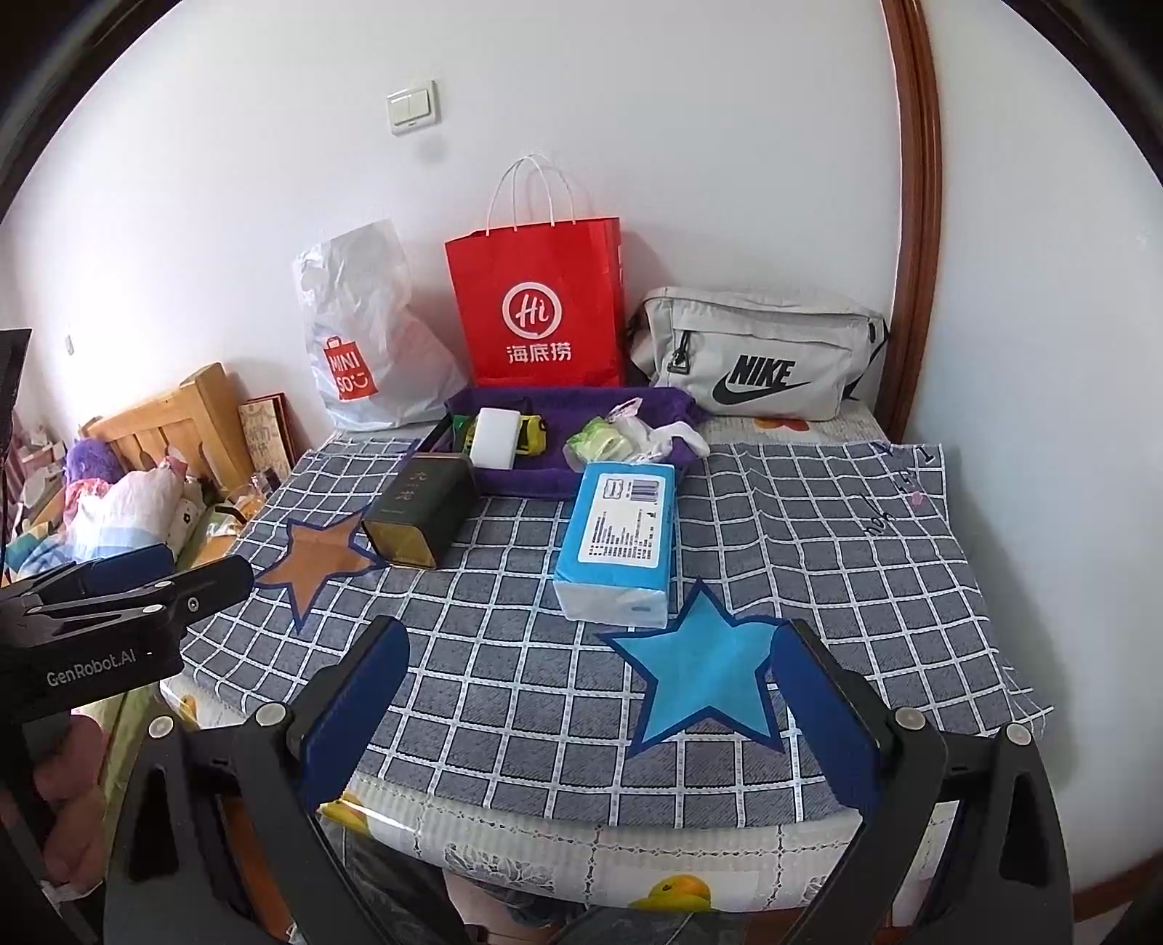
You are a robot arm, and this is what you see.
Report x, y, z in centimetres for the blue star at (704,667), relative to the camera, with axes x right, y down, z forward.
(8.9, 13.5, 32.5)
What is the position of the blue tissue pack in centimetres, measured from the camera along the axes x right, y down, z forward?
(1.6, 6.3, 34.3)
